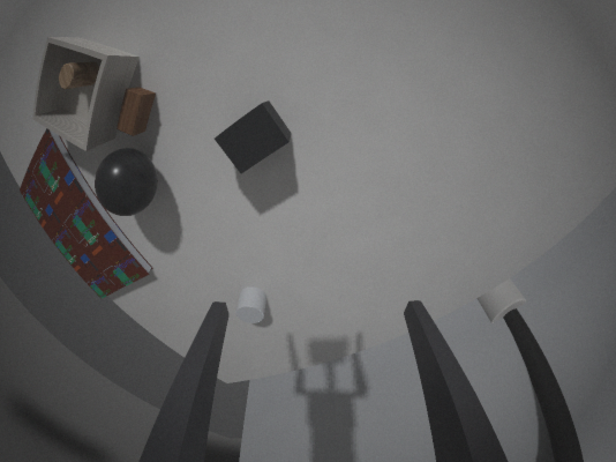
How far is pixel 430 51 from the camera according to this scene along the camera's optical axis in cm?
16.7

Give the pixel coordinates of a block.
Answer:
[254,136]

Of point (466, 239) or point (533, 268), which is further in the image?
point (533, 268)

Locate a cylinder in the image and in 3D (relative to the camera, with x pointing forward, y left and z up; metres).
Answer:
(252, 305), at (0.284, 0.066, -0.089)

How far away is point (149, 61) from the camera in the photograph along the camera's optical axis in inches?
6.44

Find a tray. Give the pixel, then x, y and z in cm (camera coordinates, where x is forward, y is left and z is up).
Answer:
(75,102), at (16.7, 26.3, 14.3)

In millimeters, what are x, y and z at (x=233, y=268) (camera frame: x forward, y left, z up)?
(294, 91, -46)

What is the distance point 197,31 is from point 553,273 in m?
0.672

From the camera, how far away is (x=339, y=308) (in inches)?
13.24

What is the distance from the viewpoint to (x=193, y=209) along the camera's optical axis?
0.821 ft

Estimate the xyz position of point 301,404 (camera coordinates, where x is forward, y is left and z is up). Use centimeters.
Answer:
(45.4, 1.0, -37.7)

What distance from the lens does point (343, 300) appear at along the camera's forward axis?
327mm

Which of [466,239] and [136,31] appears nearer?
[136,31]

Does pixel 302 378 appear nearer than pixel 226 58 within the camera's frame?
No

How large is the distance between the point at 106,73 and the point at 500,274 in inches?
21.76

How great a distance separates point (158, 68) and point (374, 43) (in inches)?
7.77

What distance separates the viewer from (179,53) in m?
0.164

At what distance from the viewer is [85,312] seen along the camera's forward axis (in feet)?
5.437

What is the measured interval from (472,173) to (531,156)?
0.339 ft

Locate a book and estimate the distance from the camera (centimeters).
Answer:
(79, 220), 23.8 centimeters

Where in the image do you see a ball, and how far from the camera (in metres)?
[126,181], 0.170 metres

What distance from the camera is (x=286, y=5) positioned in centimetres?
14.8
